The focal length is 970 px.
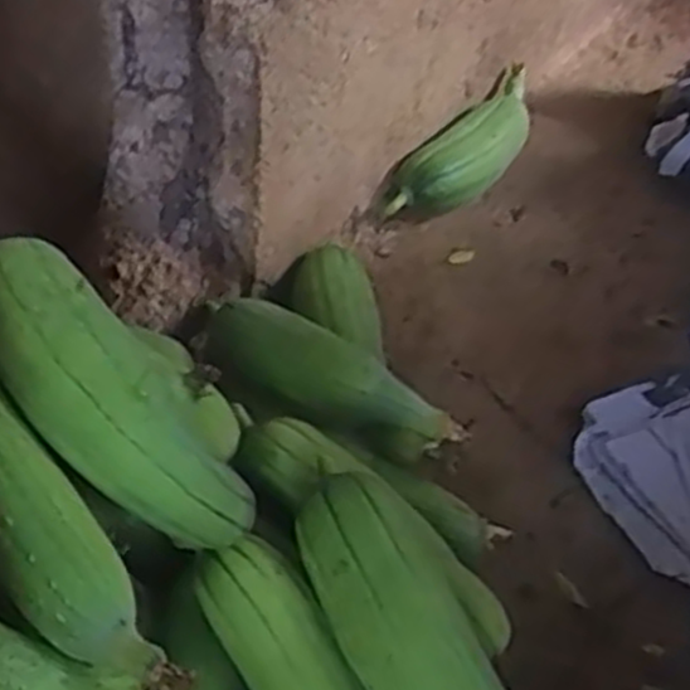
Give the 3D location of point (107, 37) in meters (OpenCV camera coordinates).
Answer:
(-0.147, -0.191, 0.594)

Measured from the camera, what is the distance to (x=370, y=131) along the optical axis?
2.357 ft

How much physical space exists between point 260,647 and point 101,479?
0.107 meters

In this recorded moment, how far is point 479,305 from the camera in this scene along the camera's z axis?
0.755 metres

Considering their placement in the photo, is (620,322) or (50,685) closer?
(50,685)

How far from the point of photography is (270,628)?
43.4 cm

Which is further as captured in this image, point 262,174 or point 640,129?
point 640,129

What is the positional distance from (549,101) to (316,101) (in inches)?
16.99

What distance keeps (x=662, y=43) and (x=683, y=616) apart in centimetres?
74.7

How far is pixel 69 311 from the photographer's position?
419 millimetres

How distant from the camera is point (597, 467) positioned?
0.631 metres

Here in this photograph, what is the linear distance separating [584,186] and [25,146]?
47.9 cm

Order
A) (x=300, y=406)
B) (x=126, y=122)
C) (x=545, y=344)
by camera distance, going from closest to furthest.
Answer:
(x=300, y=406) < (x=126, y=122) < (x=545, y=344)

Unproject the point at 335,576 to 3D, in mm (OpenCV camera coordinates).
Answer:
(-5, 103, 434)

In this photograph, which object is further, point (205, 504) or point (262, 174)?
point (262, 174)

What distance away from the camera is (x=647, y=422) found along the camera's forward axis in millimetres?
667

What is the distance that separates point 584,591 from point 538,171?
1.458 feet

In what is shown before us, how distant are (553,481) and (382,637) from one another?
23.2 centimetres

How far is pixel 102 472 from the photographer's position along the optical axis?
408 mm

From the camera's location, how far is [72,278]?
1.429ft

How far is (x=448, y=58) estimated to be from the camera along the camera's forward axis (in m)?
0.804

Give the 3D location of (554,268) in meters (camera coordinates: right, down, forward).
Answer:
(0.164, -0.060, 0.786)

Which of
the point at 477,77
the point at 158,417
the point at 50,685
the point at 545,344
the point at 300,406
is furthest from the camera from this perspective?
the point at 477,77
